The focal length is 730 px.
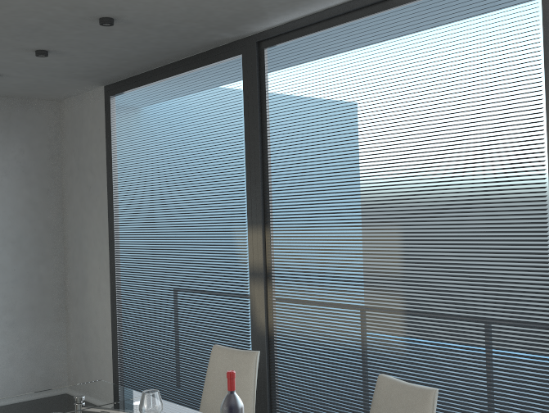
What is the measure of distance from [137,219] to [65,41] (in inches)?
64.2

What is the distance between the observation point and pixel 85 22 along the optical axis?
4144 millimetres

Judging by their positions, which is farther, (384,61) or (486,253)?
(384,61)

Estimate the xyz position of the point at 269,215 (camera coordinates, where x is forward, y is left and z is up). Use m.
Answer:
(4.43, 0.03, -0.05)

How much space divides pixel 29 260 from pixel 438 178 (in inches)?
171

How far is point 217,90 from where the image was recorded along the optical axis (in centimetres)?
485

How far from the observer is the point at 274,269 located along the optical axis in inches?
175

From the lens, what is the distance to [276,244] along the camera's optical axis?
4.41 meters

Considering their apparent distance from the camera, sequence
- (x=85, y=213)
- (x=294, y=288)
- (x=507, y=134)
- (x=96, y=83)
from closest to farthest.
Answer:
(x=507, y=134) < (x=294, y=288) < (x=96, y=83) < (x=85, y=213)

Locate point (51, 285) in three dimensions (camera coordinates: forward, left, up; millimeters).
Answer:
(6663, 2035, -720)

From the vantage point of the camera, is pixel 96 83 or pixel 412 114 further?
pixel 96 83

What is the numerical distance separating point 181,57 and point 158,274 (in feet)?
5.24

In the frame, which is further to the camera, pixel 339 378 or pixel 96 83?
pixel 96 83

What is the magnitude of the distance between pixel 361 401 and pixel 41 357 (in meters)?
3.74

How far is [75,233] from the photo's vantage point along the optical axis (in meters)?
6.55

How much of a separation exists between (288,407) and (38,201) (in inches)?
135

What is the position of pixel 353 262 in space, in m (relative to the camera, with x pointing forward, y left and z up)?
(3.92, -0.43, -0.30)

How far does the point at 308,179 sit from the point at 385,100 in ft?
2.34

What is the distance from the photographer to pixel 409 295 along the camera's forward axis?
359 cm

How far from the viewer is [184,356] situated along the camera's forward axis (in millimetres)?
5189

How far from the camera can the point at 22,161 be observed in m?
6.53

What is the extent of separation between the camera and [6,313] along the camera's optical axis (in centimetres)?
640

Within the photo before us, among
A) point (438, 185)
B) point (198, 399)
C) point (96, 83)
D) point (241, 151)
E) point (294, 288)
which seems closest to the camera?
point (438, 185)
